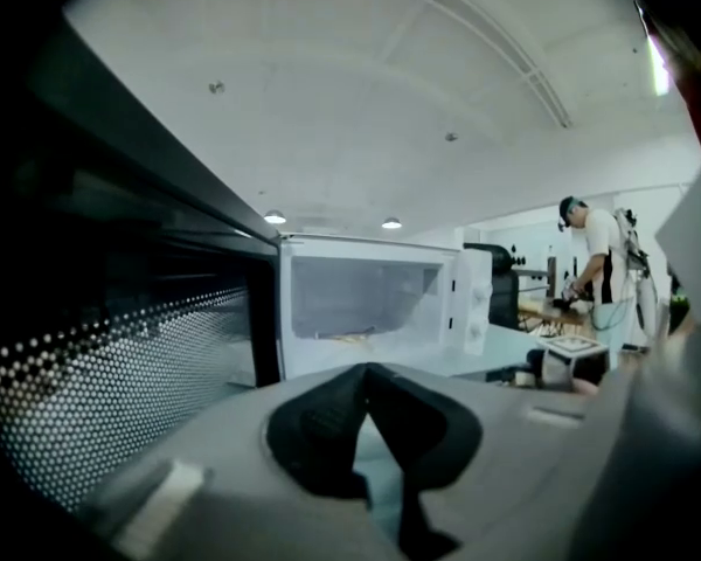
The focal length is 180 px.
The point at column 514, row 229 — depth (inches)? ~135.8 inches
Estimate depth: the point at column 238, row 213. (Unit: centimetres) ~10.7 centimetres
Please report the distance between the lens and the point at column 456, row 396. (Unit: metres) ~0.059 metres
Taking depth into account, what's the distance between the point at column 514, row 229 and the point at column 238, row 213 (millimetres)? ~5621 millimetres
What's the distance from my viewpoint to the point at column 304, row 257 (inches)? ~10.5 inches
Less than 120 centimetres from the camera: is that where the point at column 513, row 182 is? No
